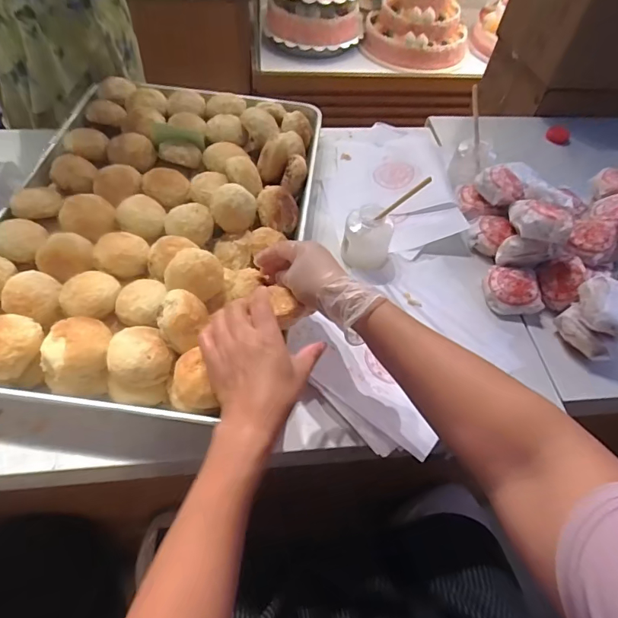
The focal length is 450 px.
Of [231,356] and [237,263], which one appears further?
[237,263]

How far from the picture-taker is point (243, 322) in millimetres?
415

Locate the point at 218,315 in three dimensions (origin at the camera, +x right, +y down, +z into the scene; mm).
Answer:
(-89, 7, 433)

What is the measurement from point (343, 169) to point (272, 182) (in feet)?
0.51

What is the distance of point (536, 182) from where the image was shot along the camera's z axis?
70.4cm

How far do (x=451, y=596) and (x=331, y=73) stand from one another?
1586 millimetres

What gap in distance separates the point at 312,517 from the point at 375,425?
0.26 m

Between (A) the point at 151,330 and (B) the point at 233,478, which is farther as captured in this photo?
(A) the point at 151,330

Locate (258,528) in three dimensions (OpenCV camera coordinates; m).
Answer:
(-0.075, 0.322, 0.646)

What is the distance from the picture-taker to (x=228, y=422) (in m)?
0.37

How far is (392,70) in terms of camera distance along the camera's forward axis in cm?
160.1

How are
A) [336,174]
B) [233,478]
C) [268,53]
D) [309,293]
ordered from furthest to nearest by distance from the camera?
1. [268,53]
2. [336,174]
3. [309,293]
4. [233,478]

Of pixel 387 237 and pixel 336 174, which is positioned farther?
pixel 336 174

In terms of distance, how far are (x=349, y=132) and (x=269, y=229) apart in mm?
342

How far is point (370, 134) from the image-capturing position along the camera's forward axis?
0.82 m

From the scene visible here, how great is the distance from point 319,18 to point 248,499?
5.264ft

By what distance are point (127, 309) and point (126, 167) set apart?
22.9 centimetres

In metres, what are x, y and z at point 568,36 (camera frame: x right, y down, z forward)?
(0.439, -0.462, 0.799)

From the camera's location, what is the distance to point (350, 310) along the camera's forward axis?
41.9cm

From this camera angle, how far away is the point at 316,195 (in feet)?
2.34

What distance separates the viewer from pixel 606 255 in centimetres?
62.6

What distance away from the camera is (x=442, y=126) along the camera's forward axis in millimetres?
837

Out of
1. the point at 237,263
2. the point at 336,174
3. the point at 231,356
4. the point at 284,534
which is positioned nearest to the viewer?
the point at 231,356
